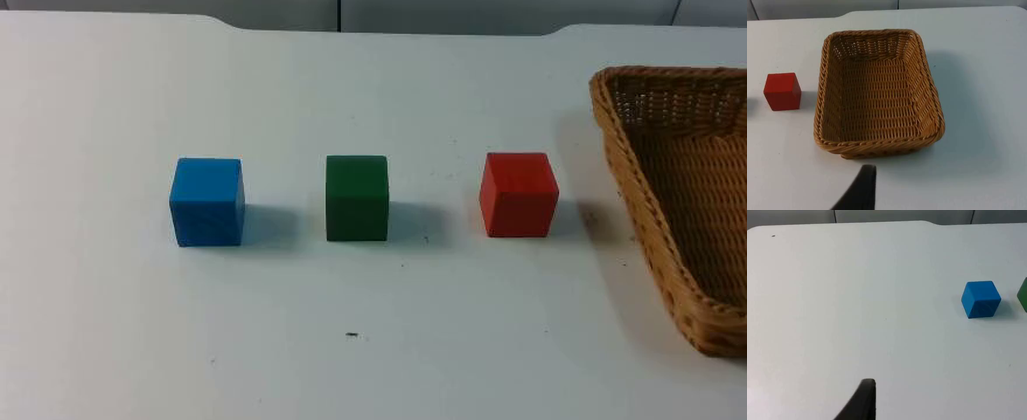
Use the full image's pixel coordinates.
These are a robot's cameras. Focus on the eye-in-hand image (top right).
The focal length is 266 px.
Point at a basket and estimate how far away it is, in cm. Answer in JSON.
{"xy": [878, 91], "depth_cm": 54.7}
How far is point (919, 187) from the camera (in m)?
0.416
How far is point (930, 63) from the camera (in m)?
0.611
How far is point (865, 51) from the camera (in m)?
0.601
